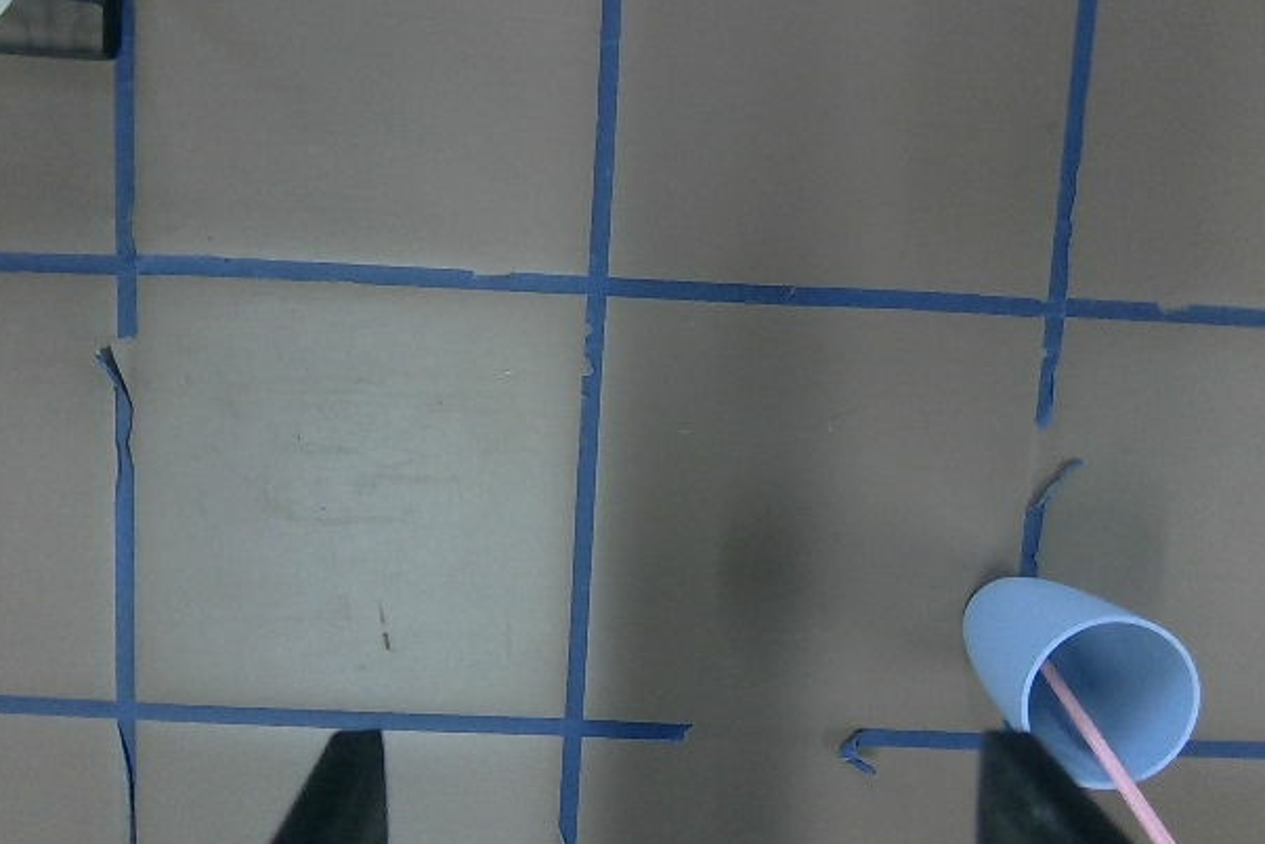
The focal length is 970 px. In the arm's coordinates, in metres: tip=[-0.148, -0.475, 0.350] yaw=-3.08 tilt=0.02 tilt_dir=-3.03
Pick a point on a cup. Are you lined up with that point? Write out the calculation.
Cup: pixel (1085, 679)
Where the gripper would land: (610, 443)
Error right in the picture ≈ 0.241 m
Error up in the picture ≈ -0.121 m
Picture right, in the arm's axes = (cos(yaw), sin(yaw)) = (cos(-3.08), sin(-3.08)) = (-0.998, -0.062)
Picture up, in the arm's axes = (-sin(yaw), cos(yaw)) = (0.062, -0.998)
Move = error right * picture right + error up * picture up = 0.241 * (-0.998, -0.062) + (-0.121) * (0.062, -0.998) = (-0.248, 0.106) m
New position = tip + move = (-0.148, -0.475) + (-0.248, 0.106) = (-0.396, -0.369) m
Distance to move = sqrt((-0.248)^2 + 0.106^2) = 0.270 m
Lined up (within 0.02 m)? 0.270 >= 0.02, so no
